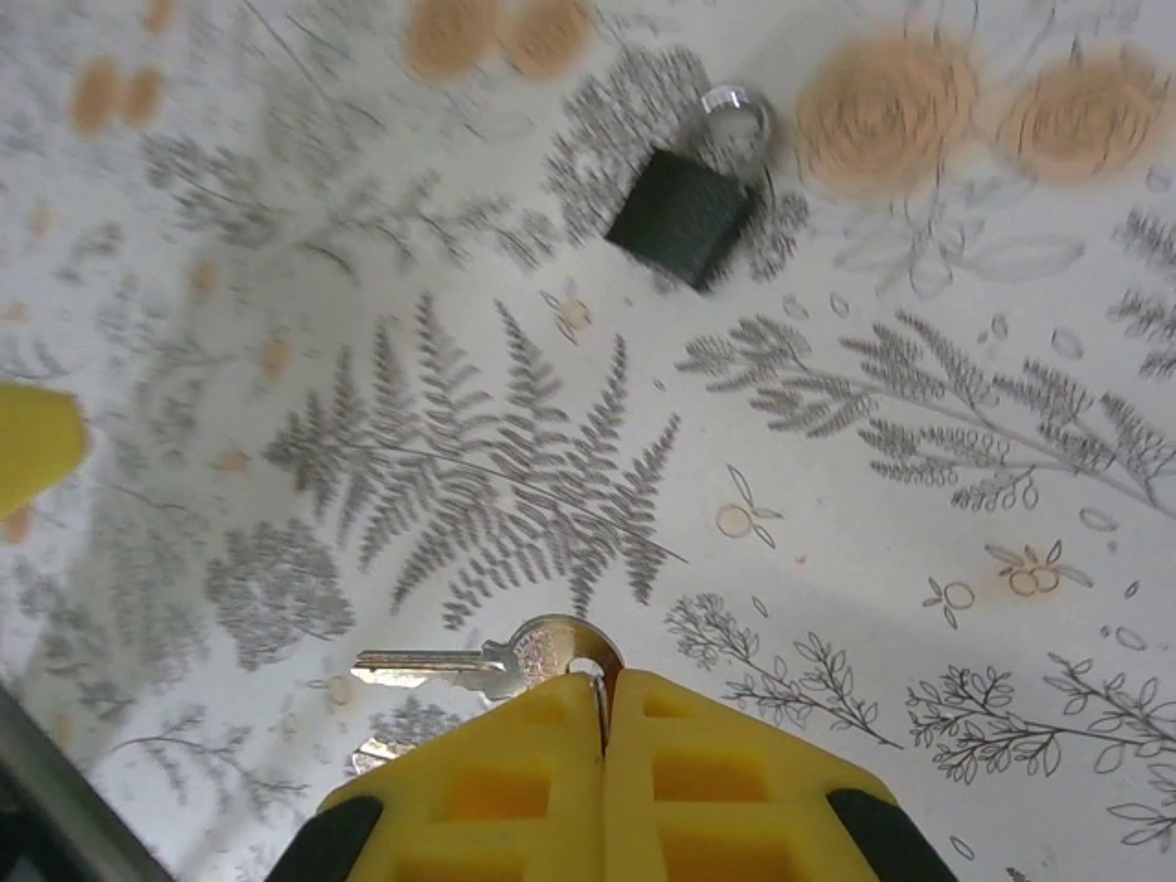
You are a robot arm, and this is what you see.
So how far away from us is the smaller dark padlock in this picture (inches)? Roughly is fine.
roughly 7 in
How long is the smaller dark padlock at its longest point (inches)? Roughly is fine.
roughly 2 in
